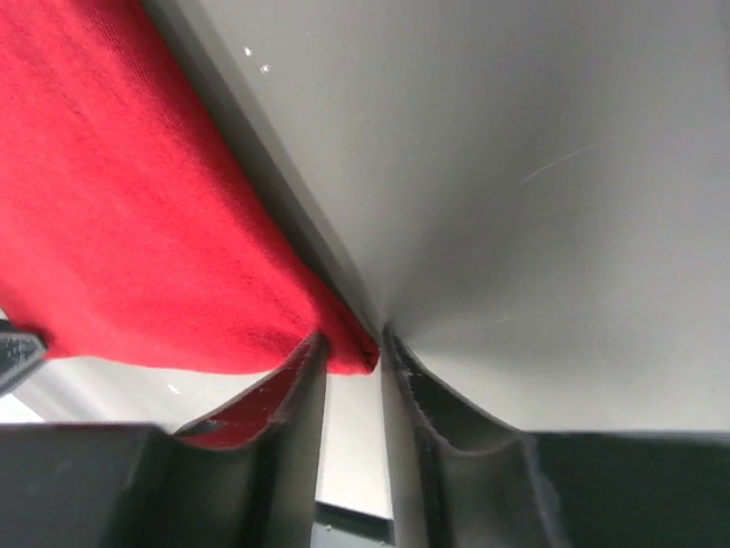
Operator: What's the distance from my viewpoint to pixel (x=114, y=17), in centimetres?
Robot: 10.4 centimetres
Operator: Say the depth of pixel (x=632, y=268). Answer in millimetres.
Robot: 97 millimetres
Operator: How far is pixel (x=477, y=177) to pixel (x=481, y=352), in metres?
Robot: 0.059 metres
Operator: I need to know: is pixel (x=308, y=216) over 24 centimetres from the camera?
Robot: no
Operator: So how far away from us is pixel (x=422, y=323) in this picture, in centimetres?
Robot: 13.9 centimetres
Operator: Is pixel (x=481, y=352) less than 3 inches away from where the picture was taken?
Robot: no
